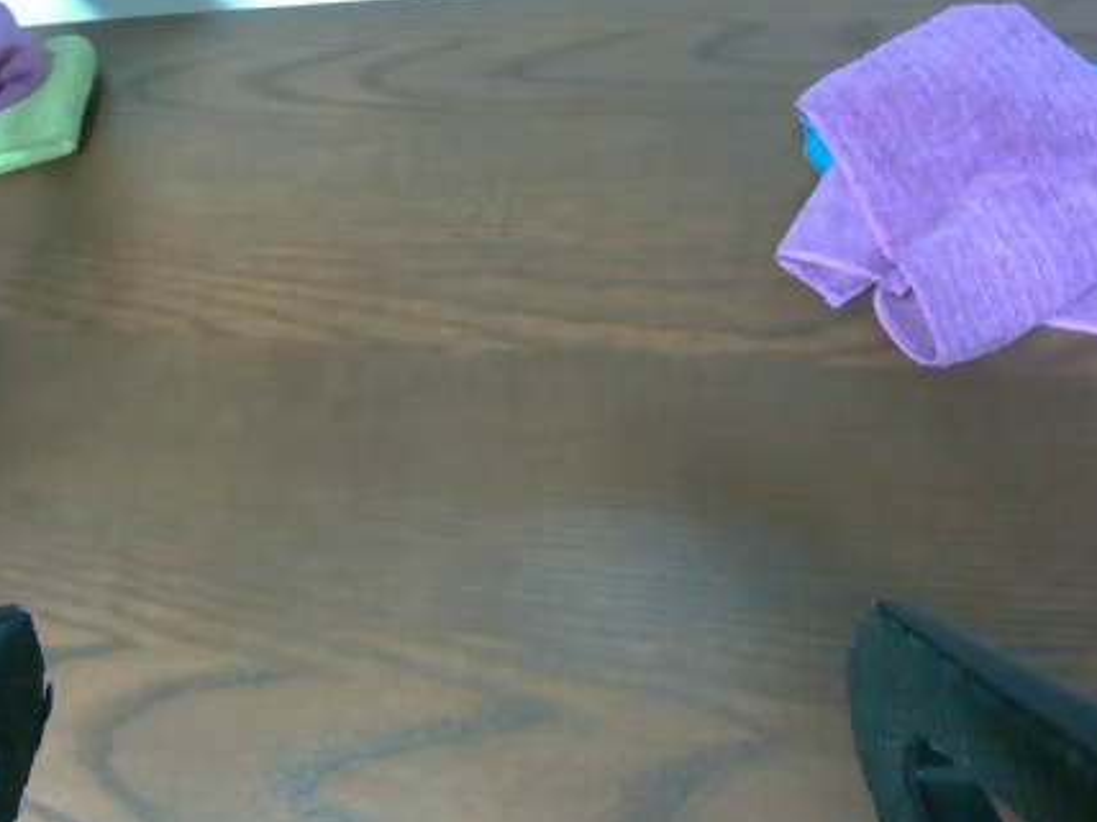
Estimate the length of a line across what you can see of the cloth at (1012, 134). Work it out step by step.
Physical span ≈ 15.8 cm
Edge pixels: (1005, 6), (1023, 331)
Span in pixels = sqrt((1023 - 1005)^2 + (331 - 6)^2) = 325 px
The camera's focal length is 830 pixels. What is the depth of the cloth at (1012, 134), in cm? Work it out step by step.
Depth = focal length * physical span / span in pixels = 830 * 15.8 / 325 = 40.4 cm
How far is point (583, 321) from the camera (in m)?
0.443
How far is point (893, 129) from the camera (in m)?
0.401
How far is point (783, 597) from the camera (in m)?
0.342
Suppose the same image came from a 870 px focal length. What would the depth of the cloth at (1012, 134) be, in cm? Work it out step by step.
Depth = focal length * physical span / span in pixels = 870 * 15.8 / 325 = 42.3 cm
